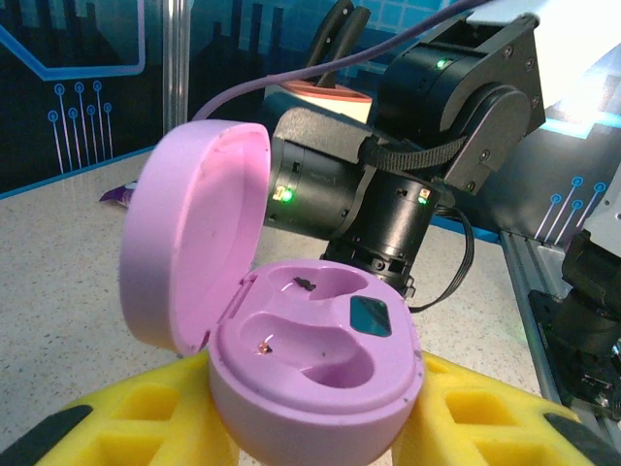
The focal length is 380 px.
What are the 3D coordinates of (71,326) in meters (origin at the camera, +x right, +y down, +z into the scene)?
(-0.222, 0.087, 0.346)

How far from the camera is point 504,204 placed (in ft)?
2.31

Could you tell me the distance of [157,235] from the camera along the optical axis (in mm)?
63

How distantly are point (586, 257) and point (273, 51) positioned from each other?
0.62 m

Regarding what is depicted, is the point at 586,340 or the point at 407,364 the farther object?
the point at 586,340

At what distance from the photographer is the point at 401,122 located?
218 millimetres

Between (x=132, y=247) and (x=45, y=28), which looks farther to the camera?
(x=45, y=28)

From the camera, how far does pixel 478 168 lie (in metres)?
0.20

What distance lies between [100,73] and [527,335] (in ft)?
2.52

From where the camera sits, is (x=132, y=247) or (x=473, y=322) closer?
(x=132, y=247)

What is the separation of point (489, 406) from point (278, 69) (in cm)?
76.3

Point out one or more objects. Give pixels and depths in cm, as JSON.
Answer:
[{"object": "open lilac charging case", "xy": [310, 359], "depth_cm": 7.5}]

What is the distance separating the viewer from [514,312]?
49.3 centimetres

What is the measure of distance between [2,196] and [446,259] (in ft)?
2.19

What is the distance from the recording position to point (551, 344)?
0.43 metres

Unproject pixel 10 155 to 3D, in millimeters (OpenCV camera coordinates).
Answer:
(-438, -112, 545)

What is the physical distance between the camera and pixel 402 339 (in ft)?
0.25

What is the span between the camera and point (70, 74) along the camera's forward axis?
0.60 meters
